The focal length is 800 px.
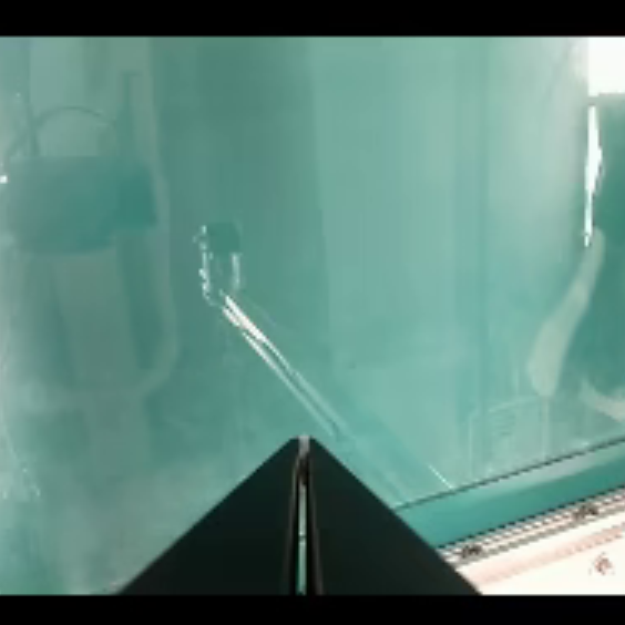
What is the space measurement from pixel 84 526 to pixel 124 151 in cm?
16.0

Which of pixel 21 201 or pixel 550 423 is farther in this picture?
pixel 550 423

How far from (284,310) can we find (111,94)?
11.1 centimetres

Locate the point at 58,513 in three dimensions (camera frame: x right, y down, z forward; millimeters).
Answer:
(-107, 85, 332)

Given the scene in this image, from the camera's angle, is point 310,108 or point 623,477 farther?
point 623,477

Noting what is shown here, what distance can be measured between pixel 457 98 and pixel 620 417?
0.202 m

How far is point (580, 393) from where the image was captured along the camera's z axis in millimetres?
412

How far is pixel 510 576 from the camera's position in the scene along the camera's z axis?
0.434 meters

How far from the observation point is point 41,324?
0.305 m

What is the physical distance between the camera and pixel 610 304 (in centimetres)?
40.0

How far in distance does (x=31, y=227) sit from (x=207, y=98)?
81 millimetres

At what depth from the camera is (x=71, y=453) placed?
0.326 m

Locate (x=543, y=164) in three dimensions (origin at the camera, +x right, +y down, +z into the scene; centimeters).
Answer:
(10.3, -6.6, 35.9)

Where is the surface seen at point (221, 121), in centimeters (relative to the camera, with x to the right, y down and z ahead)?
(-3.5, -7.3, 30.4)

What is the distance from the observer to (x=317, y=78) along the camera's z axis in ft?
1.015

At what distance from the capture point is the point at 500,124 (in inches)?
13.54

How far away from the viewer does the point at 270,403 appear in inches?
13.82

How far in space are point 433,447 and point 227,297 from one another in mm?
134

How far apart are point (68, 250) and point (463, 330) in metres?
0.181

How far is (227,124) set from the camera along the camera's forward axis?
0.305m
